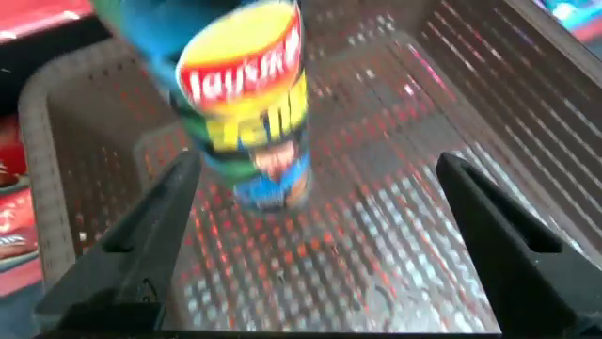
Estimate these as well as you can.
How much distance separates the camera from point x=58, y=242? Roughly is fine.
181 millimeters.
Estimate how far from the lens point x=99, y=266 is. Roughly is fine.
70 millimeters.
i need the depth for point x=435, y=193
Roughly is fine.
263 millimeters.
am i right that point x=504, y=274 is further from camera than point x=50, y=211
No.
